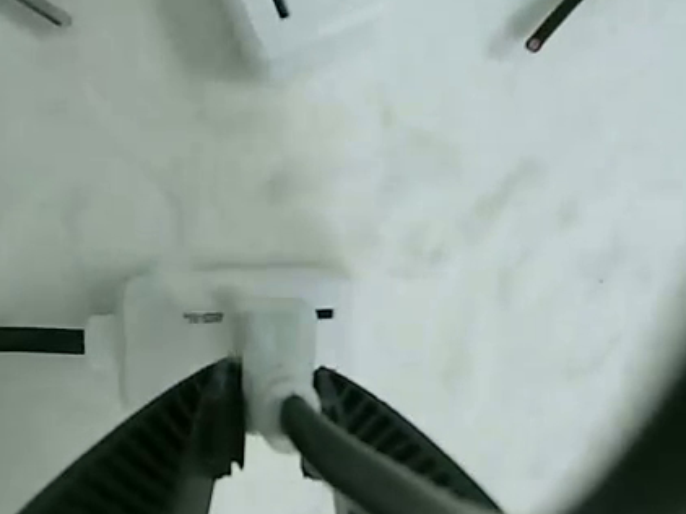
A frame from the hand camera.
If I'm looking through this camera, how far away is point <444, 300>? 17.1 centimetres
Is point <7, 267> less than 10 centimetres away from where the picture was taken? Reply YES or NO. NO
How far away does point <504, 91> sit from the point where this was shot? 16.9 centimetres
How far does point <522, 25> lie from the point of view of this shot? 16.8 centimetres
